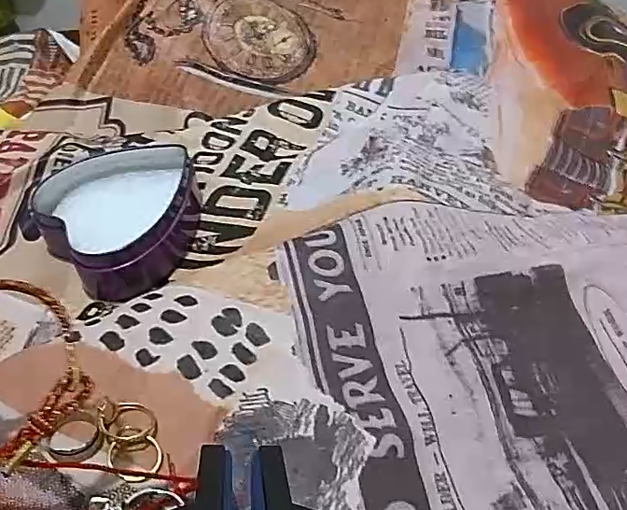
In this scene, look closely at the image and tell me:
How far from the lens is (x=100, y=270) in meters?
0.285

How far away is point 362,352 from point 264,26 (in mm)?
508

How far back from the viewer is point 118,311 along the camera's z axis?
0.240 metres

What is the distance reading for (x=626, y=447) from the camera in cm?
20.2

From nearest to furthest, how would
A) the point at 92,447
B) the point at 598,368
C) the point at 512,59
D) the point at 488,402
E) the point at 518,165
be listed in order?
the point at 92,447 < the point at 488,402 < the point at 598,368 < the point at 518,165 < the point at 512,59

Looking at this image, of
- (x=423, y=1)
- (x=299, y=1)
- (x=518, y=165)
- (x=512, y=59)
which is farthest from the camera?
(x=423, y=1)

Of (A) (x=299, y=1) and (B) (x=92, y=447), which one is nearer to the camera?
(B) (x=92, y=447)

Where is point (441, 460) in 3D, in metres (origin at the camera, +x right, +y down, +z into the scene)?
(0.047, 0.072, 0.193)

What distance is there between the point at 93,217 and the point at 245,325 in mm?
139

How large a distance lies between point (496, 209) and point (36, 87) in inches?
36.20

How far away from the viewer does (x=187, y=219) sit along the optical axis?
0.320 m

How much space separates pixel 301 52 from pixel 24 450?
55.0 cm

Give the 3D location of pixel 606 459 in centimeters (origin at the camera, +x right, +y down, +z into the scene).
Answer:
(11.9, 7.6, 19.8)

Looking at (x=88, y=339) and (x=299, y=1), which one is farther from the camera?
(x=299, y=1)

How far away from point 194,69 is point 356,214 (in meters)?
0.369

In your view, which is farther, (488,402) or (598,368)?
(598,368)

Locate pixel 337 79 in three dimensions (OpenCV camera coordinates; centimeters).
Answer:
(3.0, -19.3, 61.6)

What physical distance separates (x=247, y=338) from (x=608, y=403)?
0.159 metres

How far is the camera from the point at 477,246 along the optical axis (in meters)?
0.284

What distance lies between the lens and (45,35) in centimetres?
96.4

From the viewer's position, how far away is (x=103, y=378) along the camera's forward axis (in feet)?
0.684

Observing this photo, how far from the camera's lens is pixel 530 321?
0.835 ft

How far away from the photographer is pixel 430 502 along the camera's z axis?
17.8 centimetres
